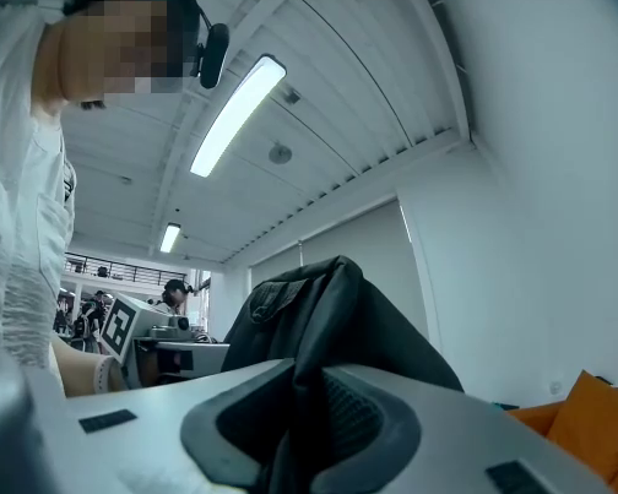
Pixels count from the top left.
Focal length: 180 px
the spot at pixel x=427, y=276 distance to camera = 5.0 feet
the spot at pixel x=432, y=125 camera range = 5.1 feet
the spot at pixel x=285, y=243 camera depth = 10.5 feet
dist the spot at pixel x=432, y=125 to the spot at pixel x=213, y=121 = 6.7 feet
